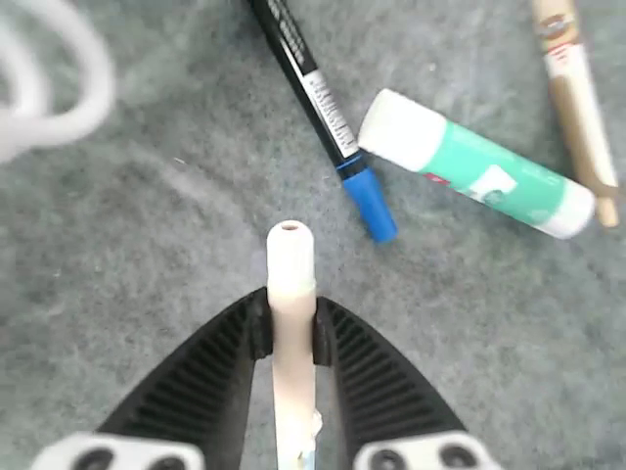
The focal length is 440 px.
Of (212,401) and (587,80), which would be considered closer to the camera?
(212,401)

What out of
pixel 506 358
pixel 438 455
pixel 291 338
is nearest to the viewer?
pixel 438 455

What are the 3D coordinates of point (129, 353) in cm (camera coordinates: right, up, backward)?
(-7.6, -4.7, -17.5)

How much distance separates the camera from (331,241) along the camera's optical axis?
16.7cm

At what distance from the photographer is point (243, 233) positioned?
6.51 inches

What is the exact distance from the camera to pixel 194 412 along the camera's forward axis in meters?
0.086

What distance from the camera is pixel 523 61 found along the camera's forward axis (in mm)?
154

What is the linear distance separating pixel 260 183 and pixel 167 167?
33 millimetres

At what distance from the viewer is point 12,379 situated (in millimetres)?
175

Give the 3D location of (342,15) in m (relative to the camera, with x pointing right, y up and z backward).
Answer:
(0.007, 0.074, -0.148)

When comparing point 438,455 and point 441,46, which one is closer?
point 438,455

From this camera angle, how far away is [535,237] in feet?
0.557

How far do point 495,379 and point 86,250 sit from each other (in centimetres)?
17.0

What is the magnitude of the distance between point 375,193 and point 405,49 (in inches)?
1.96

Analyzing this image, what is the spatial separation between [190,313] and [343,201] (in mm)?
74

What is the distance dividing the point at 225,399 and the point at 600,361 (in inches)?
6.51

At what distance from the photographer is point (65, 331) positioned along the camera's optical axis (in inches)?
6.75

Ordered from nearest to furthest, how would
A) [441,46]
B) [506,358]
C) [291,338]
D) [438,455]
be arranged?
[438,455]
[291,338]
[441,46]
[506,358]

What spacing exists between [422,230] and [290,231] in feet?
0.220

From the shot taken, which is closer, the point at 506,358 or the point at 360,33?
the point at 360,33

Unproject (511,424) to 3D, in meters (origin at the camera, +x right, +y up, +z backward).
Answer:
(0.081, -0.081, -0.189)

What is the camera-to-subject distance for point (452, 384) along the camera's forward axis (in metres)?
0.184

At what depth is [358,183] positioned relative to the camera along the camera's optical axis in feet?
0.510
